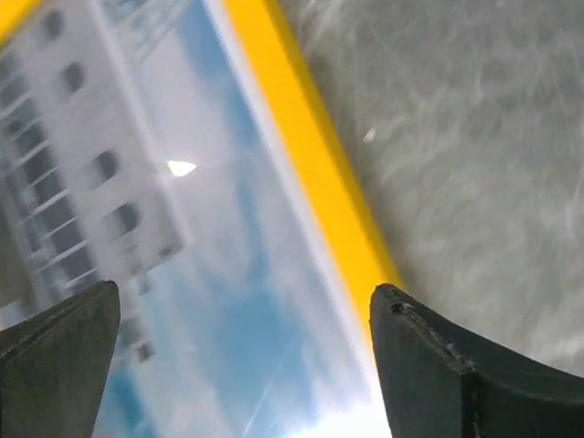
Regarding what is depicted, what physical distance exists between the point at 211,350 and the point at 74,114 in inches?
6.79

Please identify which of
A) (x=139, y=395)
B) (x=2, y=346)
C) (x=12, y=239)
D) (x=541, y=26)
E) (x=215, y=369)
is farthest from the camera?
(x=12, y=239)

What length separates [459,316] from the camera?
9.33 inches

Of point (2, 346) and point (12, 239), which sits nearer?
point (2, 346)

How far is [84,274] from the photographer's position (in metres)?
0.33

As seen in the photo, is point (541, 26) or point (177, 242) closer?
point (541, 26)

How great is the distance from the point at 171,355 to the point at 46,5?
238mm

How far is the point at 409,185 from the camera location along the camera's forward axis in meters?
0.24

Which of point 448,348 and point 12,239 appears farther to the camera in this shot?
point 12,239

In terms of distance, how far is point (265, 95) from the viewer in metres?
0.26

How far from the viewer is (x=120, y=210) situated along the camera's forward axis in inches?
12.27

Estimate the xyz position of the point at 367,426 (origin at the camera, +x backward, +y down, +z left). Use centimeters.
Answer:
(-25.6, 10.4, -3.7)

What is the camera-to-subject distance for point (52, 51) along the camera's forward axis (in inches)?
12.79

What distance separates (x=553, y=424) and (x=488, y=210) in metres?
0.18

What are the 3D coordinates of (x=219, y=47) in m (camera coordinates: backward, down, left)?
(-0.269, -0.090, 0.038)

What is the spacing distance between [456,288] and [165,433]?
0.662 feet

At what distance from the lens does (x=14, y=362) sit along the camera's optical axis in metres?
0.08

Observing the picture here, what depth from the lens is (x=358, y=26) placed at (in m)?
0.24

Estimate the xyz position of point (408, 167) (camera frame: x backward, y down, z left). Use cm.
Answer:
(-24.0, -2.4, -5.3)

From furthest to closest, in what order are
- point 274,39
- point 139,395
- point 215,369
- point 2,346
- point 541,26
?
1. point 139,395
2. point 215,369
3. point 274,39
4. point 541,26
5. point 2,346

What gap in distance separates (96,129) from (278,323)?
165 millimetres

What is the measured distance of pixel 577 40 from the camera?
20.6cm

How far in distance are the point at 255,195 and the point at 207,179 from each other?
0.03 m
